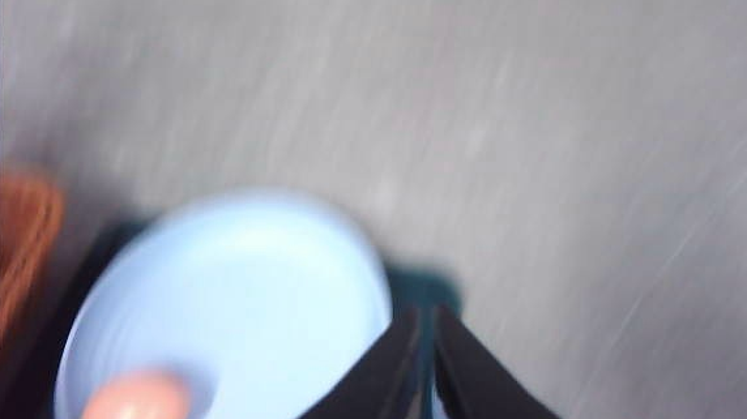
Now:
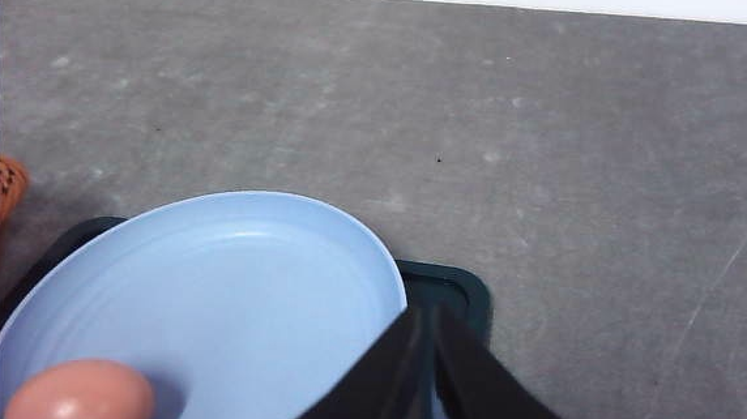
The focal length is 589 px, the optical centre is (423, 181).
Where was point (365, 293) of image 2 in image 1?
[355, 301]
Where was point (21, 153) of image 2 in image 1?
[44, 146]
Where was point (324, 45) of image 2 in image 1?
[317, 3]
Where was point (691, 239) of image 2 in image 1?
[645, 234]
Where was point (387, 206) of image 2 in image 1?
[376, 199]
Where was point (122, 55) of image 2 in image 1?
[121, 22]
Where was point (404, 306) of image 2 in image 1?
[385, 324]
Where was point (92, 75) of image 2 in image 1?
[96, 48]
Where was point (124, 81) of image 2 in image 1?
[128, 56]
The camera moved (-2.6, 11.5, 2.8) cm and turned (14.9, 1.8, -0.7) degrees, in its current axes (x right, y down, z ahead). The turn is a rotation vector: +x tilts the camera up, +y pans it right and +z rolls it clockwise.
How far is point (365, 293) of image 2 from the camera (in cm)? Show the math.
Match in image 1: (355, 301)
Lens distortion: small
Without the rotation = (355, 301) rotated by (-14.9, -1.8, 0.7) degrees = (326, 473)
Parallax in y = 473 - 293 = 180 px
Pixels from centre = 473 - 181 = 292 px
Depth = (focal length * move down - pixels from centre * move ahead) / parallax = (589 * 11.5 - 292 * 2.8) / 180 = (6773.5 - 817.6) / 180 = 5955.9 / 180 = 33.1 cm
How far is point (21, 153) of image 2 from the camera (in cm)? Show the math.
Match in image 1: (44, 146)
Lens distortion: small
Without the rotation = (44, 146) rotated by (-14.9, -1.8, 0.7) degrees = (10, 297)
Parallax in y = 297 - 153 = 144 px
Pixels from centre = 297 - 181 = 116 px
Depth = (focal length * move down - pixels from centre * move ahead) / parallax = (589 * 11.5 - 116 * 2.8) / 144 = (6773.5 - 324.8) / 144 = 6448.7 / 144 = 44.8 cm
